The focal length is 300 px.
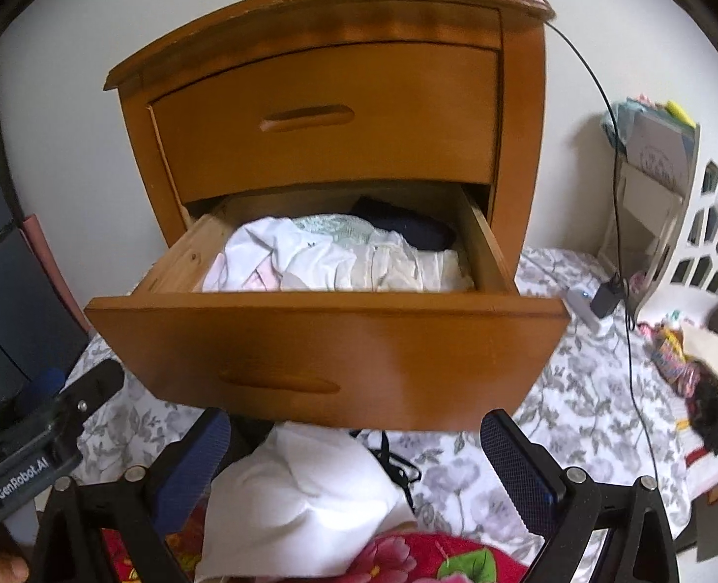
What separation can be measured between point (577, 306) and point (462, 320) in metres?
0.512

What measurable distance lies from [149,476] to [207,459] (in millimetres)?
27

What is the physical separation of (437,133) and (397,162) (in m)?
0.053

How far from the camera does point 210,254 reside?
15.41 inches

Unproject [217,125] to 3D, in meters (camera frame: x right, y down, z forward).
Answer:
(-0.154, -0.190, 0.273)

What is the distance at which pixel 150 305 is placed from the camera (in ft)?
0.592

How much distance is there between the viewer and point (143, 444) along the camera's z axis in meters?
0.349

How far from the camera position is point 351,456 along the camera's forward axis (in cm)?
21.9

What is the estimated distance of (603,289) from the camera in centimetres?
41.7

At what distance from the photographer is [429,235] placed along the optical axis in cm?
38.0

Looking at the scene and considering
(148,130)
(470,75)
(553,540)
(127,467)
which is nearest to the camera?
(553,540)

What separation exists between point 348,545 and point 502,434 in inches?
6.45

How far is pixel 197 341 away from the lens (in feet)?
0.638

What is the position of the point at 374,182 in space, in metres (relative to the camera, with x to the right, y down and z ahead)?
(0.024, -0.159, 0.421)

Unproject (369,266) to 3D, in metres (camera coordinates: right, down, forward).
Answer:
(0.010, -0.025, 0.306)

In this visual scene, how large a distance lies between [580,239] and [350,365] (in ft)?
2.622

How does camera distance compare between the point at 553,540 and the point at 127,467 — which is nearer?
the point at 553,540

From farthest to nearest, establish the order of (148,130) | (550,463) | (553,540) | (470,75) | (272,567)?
1. (148,130)
2. (470,75)
3. (272,567)
4. (550,463)
5. (553,540)

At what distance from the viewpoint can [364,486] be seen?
20.4cm

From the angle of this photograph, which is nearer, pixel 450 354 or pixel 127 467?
pixel 450 354

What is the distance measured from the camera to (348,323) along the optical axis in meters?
0.165

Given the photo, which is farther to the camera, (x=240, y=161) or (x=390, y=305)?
(x=240, y=161)

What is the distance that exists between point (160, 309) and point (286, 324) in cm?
9.8
